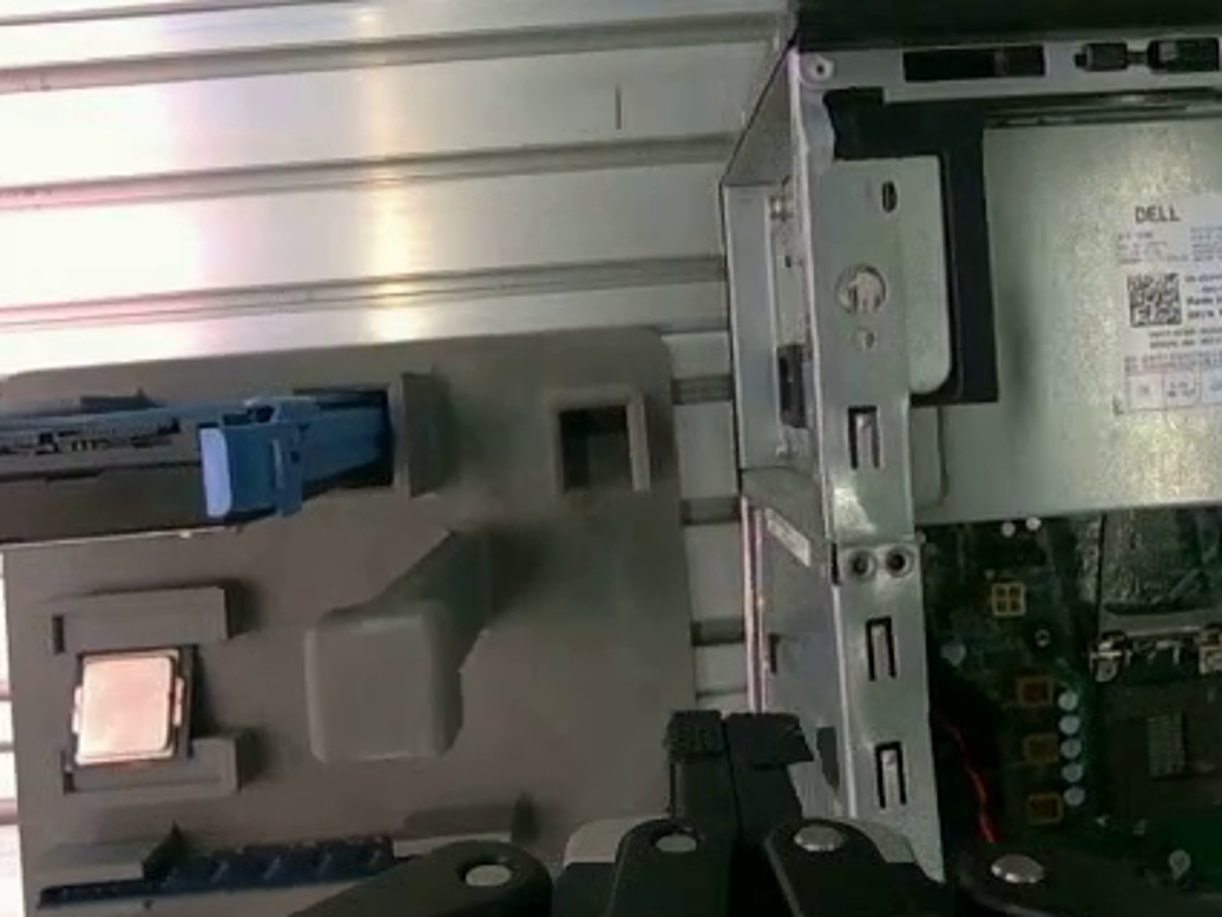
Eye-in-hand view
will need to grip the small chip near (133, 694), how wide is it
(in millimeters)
34 millimeters
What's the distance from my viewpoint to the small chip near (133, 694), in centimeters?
35 centimeters
